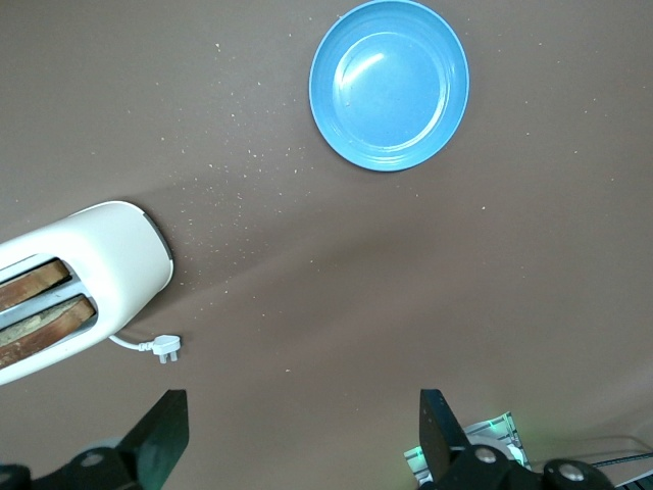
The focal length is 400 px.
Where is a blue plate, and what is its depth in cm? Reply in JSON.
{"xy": [388, 83], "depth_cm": 49.9}
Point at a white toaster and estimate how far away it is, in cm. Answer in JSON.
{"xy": [112, 256], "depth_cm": 40.2}
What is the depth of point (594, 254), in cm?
59.7
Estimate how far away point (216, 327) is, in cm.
58.4
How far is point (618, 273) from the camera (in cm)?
60.9
